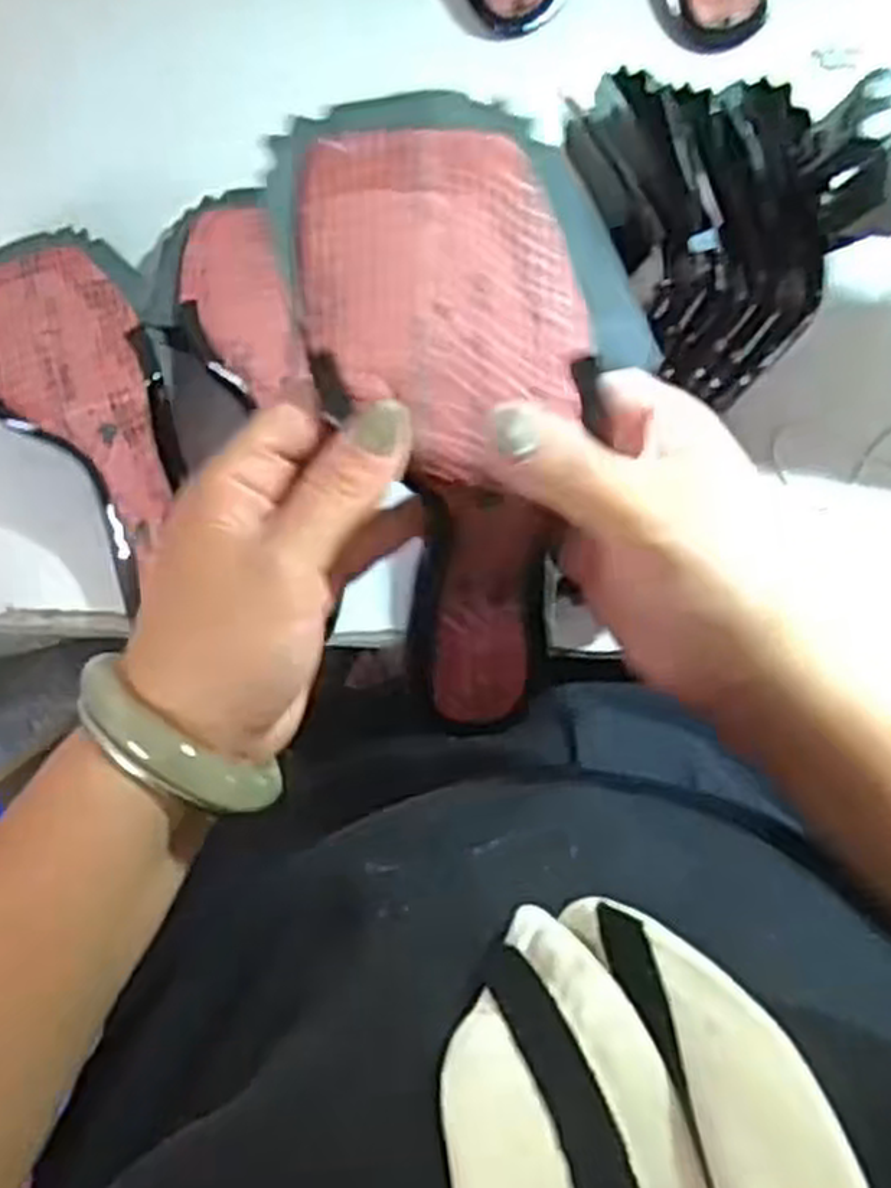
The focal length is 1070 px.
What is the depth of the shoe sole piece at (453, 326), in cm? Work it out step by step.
Endpoints: (299, 118), (514, 715)
Actual size ≈ 20.4 cm
Size in the image = √((514 − 299)² + (715 − 118)²) = 635 px
Distance from the camera = focal length × actual size ÷ size in the image = 1070 × 20.4 ÷ 635 = 34.4 cm
